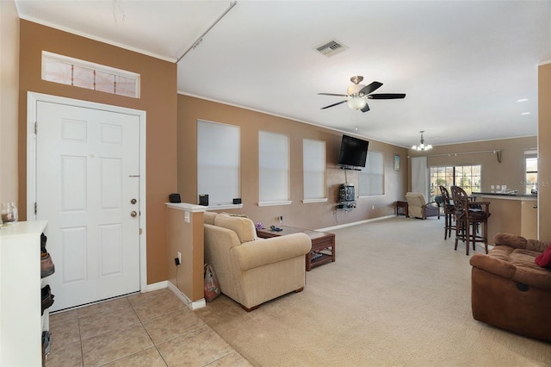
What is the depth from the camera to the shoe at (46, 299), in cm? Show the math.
Edges: (43, 286), (43, 314)
True span across the line of sight ≈ 19.8 cm
Span in the image = 314 - 286 = 28 px
Focal length ≈ 260 px
Depth = focal length * true span / span in the image = 260 * 19.8 / 28 = 183.9 cm
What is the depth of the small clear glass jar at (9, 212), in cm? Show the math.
Edges: (10, 202), (9, 222)
True span across the line of sight ≈ 13.6 cm
Span in the image = sqrt((10 - 9)^2 + (222 - 202)^2) = 20 px
Depth = focal length * true span / span in the image = 260 * 13.6 / 20 = 176.8 cm
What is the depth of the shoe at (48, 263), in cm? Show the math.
Edges: (46, 252), (46, 277)
True span across the line of sight ≈ 17.1 cm
Span in the image = 277 - 252 = 25 px
Depth = focal length * true span / span in the image = 260 * 17.1 / 25 = 177.8 cm
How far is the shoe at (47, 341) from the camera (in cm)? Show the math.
Edges: (46, 330), (46, 355)
True span across the line of sight ≈ 18.2 cm
Span in the image = 355 - 330 = 25 px
Depth = focal length * true span / span in the image = 260 * 18.2 / 25 = 189.3 cm
